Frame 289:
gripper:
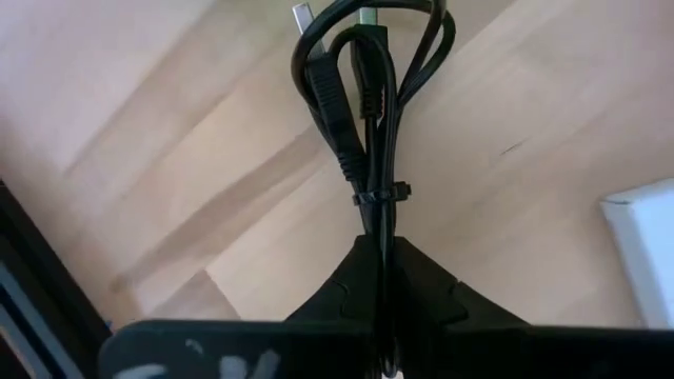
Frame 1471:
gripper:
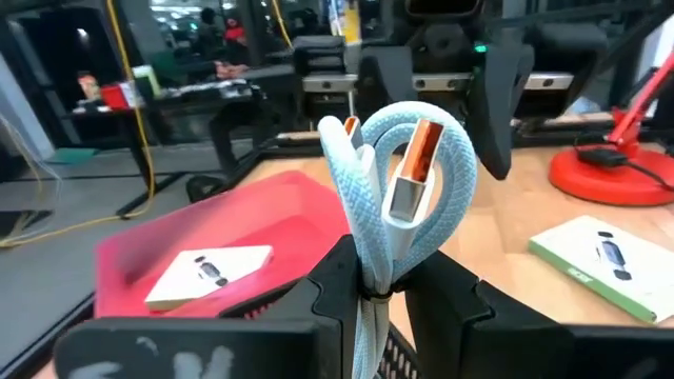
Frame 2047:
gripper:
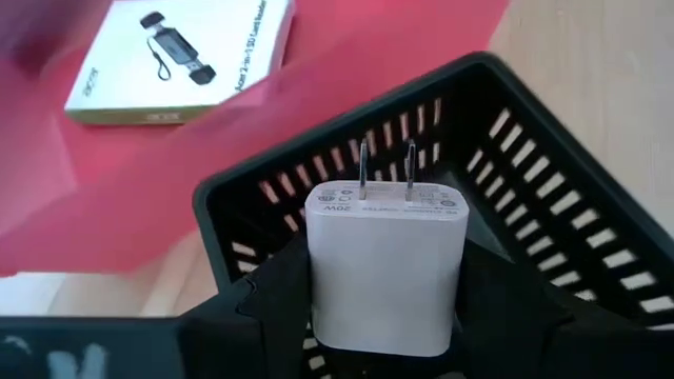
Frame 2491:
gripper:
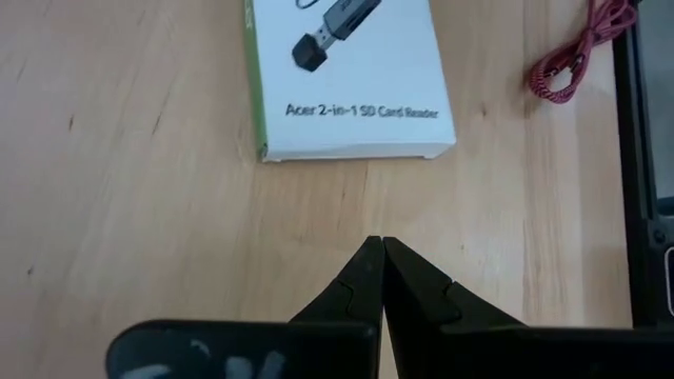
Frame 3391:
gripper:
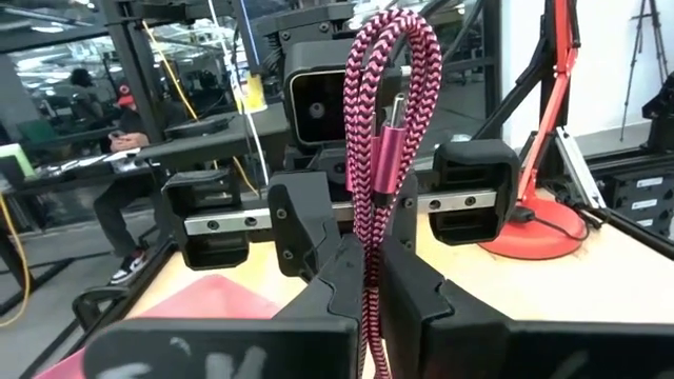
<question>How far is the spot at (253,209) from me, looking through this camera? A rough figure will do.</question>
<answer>19 cm</answer>
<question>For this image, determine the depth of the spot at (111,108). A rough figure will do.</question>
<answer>308 cm</answer>
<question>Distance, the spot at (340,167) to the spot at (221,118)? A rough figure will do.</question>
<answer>107 cm</answer>
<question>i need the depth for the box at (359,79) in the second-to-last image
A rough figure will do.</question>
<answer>14 cm</answer>
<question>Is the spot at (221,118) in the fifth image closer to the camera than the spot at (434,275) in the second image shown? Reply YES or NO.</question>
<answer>NO</answer>
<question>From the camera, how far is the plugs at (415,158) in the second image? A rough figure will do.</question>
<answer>7 cm</answer>
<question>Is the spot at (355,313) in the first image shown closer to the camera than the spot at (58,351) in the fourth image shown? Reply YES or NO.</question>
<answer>YES</answer>
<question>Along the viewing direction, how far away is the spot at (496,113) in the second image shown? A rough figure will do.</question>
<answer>18 cm</answer>
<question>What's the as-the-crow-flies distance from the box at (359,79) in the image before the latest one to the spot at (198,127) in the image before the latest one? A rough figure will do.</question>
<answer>7 cm</answer>
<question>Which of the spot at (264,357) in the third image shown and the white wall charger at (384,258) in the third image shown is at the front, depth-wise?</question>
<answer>the spot at (264,357) in the third image shown</answer>
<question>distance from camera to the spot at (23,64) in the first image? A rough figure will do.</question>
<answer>15 cm</answer>
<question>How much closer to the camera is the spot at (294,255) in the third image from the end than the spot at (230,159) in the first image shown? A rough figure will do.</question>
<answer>5 cm</answer>
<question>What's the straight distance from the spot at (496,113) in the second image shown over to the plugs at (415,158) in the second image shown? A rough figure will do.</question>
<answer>13 cm</answer>
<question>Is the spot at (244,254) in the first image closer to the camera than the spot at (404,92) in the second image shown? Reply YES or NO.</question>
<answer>YES</answer>
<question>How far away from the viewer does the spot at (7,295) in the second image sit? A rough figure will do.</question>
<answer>191 cm</answer>
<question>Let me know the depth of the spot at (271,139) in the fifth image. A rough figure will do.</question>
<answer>94 cm</answer>
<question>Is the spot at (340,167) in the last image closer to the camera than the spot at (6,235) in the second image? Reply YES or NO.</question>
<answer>YES</answer>
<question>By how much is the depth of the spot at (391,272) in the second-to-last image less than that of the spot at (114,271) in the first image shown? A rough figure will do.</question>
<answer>6 cm</answer>
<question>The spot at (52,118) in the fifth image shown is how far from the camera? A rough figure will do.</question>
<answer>303 cm</answer>
